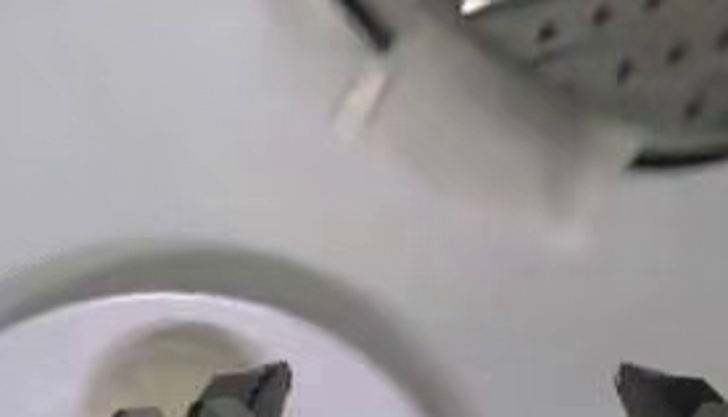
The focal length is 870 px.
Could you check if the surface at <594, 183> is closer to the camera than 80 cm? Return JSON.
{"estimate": true}
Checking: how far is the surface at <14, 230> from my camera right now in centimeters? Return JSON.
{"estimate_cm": 41.6}
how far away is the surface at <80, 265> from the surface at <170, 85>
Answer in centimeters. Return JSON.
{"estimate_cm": 9.6}
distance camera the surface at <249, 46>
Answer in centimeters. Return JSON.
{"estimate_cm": 43.8}
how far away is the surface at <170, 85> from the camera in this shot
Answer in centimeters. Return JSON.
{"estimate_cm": 43.1}
